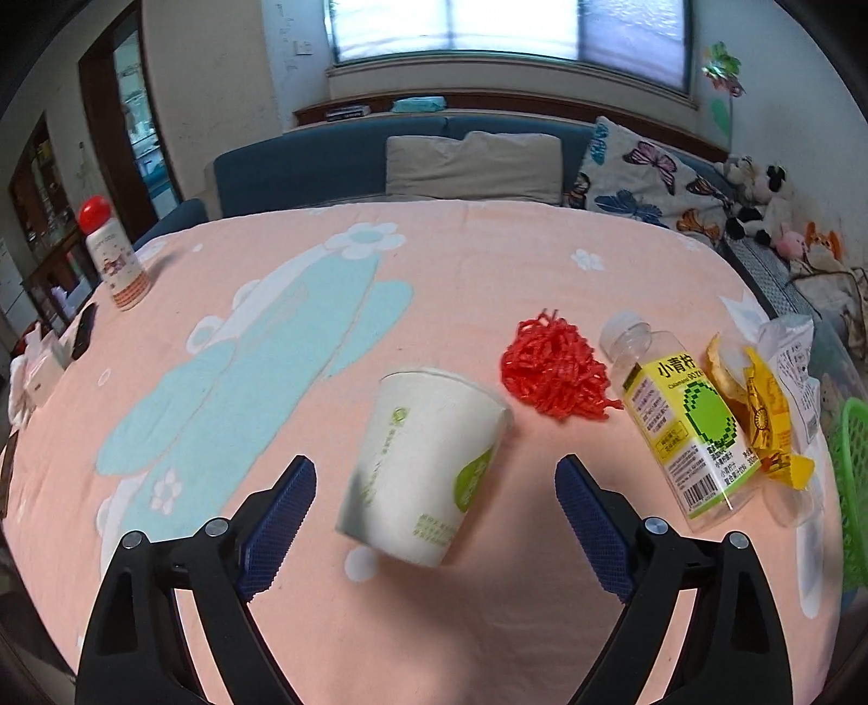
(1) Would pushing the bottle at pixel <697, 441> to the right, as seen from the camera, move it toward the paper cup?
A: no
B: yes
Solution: A
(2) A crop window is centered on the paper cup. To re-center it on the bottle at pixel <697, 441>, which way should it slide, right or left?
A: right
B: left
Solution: A
